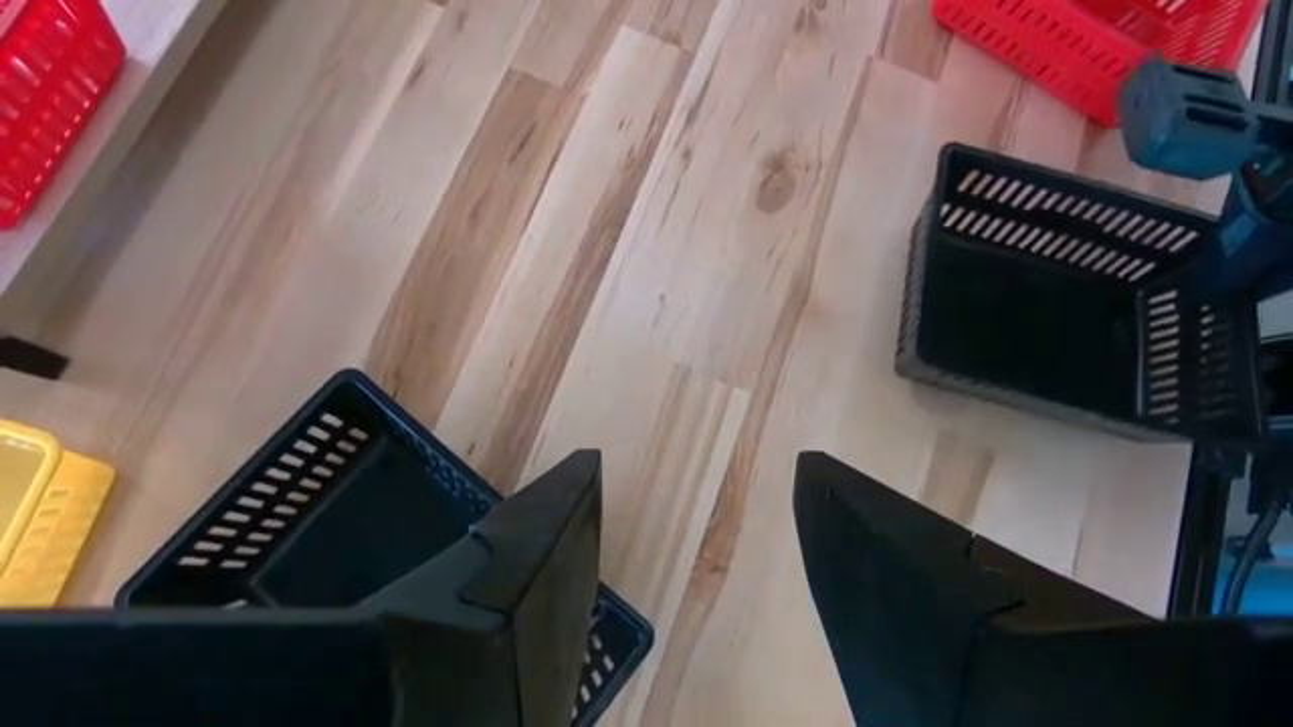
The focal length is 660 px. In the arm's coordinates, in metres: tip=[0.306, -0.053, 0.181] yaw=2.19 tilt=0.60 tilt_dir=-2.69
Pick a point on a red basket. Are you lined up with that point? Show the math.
Red basket: at (61, 41)
Spot straight below the gripper: (628, 515)
Error right in the picture ~ -0.214 m
Error up in the picture ~ 0.166 m
Picture right, in the arm's axes = (cos(yaw), sin(yaw)) = (cos(2.19), sin(2.19)) = (-0.580, 0.814)
Picture up, in the arm's axes = (-sin(yaw), cos(yaw)) = (-0.814, -0.580)
Move = error right * picture right + error up * picture up = -0.214 * (-0.580, 0.814) + 0.166 * (-0.814, -0.580) = (-0.011, -0.270) m
Target = tip + move = (0.306, -0.053) + (-0.011, -0.270) = (0.295, -0.323) m
Length of the move = sqrt((-0.011)**2 + (-0.270)**2) = 0.270 m
Lined up (within 0.02 m)? 0.270 >= 0.02, so no
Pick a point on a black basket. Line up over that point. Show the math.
Black basket: at (1061, 326)
Spot straight below the gripper: (628, 515)
Error right in the picture ~ 0.231 m
Error up in the picture ~ 0.098 m
Picture right, in the arm's axes = (cos(yaw), sin(yaw)) = (cos(2.19), sin(2.19)) = (-0.580, 0.814)
Picture up, in the arm's axes = (-sin(yaw), cos(yaw)) = (-0.814, -0.580)
Move = error right * picture right + error up * picture up = 0.231 * (-0.580, 0.814) + 0.098 * (-0.814, -0.580) = (-0.214, 0.131) m
Target = tip + move = (0.306, -0.053) + (-0.214, 0.131) = (0.092, 0.078) m
Length of the move = sqrt((-0.214)**2 + 0.131**2) = 0.251 m
Lined up before the move (within 0.02 m)? 0.251 >= 0.02, so no
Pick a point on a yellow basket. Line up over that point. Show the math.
Yellow basket: at (55, 483)
Spot straight below the gripper: (628, 515)
Error right in the picture ~ -0.212 m
Error up in the picture ~ 0.009 m
Picture right, in the arm's axes = (cos(yaw), sin(yaw)) = (cos(2.19), sin(2.19)) = (-0.580, 0.814)
Picture up, in the arm's axes = (-sin(yaw), cos(yaw)) = (-0.814, -0.580)
Move = error right * picture right + error up * picture up = -0.212 * (-0.580, 0.814) + 0.009 * (-0.814, -0.580) = (0.116, -0.178) m
Target = tip + move = (0.306, -0.053) + (0.116, -0.178) = (0.422, -0.231) m
Length of the move = sqrt(0.116**2 + (-0.178)**2) = 0.212 m
Lined up before the move (within 0.02 m)? 0.212 >= 0.02, so no
